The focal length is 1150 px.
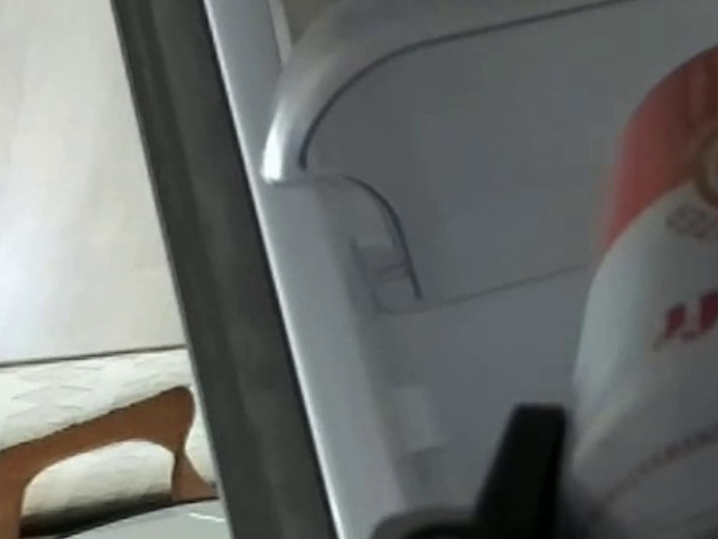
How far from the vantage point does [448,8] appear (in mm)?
268

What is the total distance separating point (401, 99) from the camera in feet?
1.308

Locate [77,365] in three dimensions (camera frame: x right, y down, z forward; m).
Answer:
(-0.672, 0.239, 2.995)

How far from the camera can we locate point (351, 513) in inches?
10.56

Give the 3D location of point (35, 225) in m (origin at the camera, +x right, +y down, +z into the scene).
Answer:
(-0.602, -0.080, 2.360)

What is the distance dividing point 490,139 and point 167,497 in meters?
3.319

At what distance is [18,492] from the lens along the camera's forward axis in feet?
11.056

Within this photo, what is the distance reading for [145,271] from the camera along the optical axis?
264.7 centimetres

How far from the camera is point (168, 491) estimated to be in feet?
11.596

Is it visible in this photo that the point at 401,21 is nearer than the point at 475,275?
Yes

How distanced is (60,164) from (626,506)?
2.143 meters

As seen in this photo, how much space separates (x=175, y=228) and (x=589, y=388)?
215 mm

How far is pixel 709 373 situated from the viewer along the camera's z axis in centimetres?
13.3

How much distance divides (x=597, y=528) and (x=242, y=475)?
196 mm

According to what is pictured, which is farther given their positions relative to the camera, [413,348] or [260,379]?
[413,348]

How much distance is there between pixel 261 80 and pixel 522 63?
124mm

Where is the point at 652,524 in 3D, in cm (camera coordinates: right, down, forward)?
(3.3, 2.9, 12.6)

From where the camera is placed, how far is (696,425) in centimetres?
13.0

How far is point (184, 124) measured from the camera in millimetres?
353

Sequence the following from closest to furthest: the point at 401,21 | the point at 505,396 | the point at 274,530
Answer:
the point at 401,21 < the point at 274,530 < the point at 505,396

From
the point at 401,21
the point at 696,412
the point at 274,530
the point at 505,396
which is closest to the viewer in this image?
the point at 696,412

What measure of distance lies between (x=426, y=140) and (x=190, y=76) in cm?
8.1

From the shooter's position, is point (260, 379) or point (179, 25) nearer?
point (260, 379)
